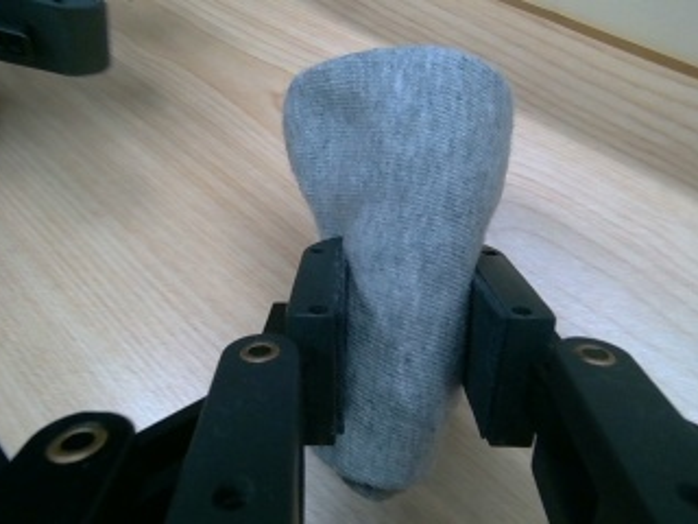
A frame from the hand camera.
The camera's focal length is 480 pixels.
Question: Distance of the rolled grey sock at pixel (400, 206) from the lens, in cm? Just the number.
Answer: 7.9

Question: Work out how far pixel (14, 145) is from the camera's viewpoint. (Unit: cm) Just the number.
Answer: 18.9

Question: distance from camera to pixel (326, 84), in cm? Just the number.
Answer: 8.3

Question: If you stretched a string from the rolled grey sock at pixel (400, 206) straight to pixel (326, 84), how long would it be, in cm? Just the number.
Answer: 2.6

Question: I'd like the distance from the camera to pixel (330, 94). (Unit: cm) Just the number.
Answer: 8.3

